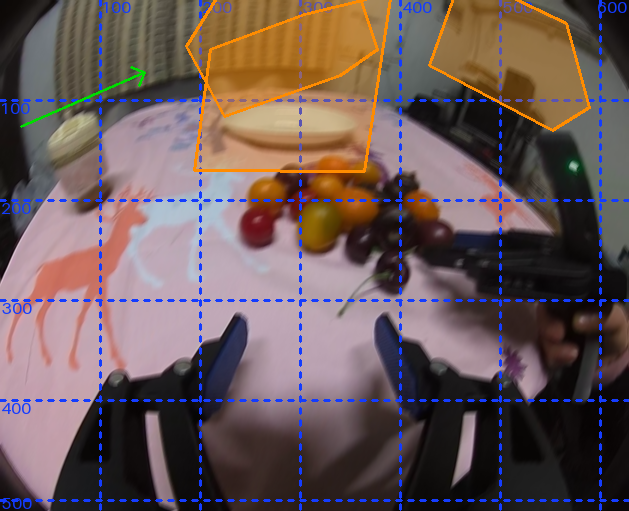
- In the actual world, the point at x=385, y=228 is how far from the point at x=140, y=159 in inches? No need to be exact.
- about 15 in
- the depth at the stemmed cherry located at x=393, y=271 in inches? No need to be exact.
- about 7 in
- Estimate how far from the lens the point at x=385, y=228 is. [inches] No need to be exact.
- about 8 in
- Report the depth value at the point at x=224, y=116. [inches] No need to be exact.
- about 15 in
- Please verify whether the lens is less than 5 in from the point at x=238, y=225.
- nope
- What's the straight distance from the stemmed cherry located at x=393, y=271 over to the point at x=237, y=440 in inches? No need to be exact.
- about 6 in
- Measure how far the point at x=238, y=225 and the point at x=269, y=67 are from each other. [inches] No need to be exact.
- about 46 in
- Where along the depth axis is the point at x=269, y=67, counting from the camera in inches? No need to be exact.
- about 36 in
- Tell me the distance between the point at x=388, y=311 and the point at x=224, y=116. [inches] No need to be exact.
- about 17 in
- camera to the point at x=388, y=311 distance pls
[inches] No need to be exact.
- about 7 in
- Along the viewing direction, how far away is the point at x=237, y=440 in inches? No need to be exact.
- about 4 in
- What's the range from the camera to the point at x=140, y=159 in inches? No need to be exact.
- about 12 in
